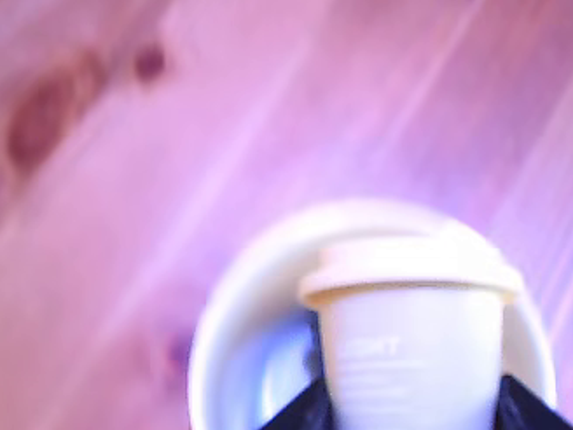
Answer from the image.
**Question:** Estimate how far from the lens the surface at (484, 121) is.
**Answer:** ~28.2 centimetres

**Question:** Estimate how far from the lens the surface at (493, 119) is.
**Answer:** ~28.3 centimetres

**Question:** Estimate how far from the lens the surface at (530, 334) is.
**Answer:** ~18.2 centimetres

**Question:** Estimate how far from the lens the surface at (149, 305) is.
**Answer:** ~26.3 centimetres

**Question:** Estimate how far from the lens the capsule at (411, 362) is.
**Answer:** ~11.8 centimetres

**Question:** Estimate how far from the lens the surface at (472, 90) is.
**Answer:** ~28.6 centimetres

